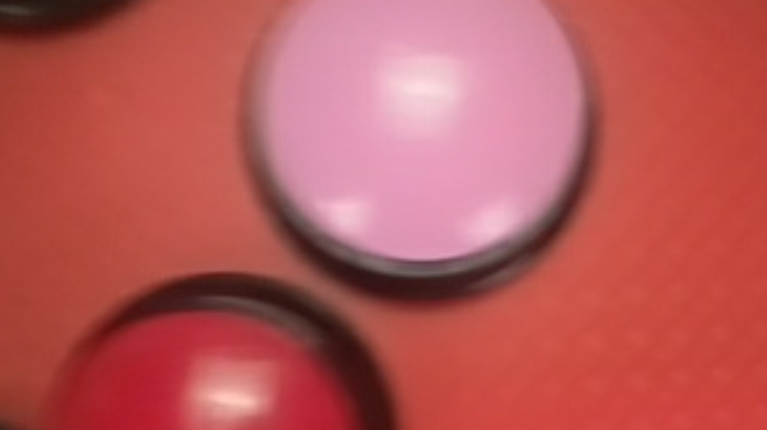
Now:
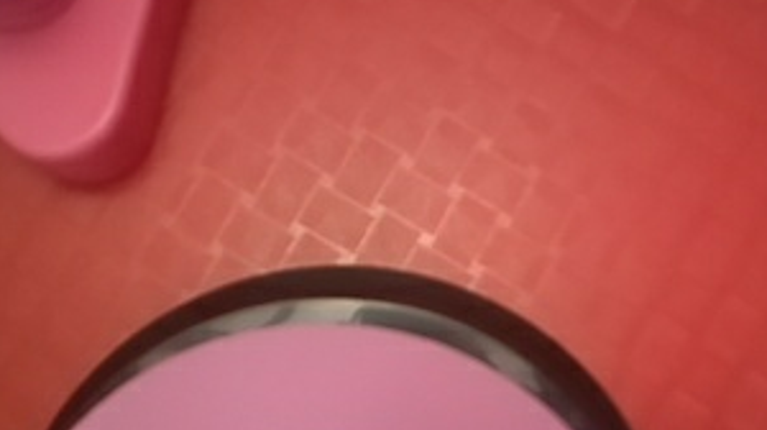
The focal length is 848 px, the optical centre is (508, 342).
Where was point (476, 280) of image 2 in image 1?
out of view
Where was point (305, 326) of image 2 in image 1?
out of view
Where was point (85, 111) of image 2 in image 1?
out of view
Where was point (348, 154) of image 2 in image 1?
out of view
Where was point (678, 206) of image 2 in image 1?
out of view
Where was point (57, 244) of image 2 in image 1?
out of view
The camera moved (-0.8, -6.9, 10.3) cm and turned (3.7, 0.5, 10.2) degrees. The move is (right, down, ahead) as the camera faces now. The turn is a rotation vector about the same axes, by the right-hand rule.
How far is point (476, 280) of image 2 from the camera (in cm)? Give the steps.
Same point in image 1: out of view, so can't triangulate
Estimated depth ~ 11.8 cm
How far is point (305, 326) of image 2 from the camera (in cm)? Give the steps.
Same point in image 1: out of view, so can't triangulate
Estimated depth ~ 8.5 cm
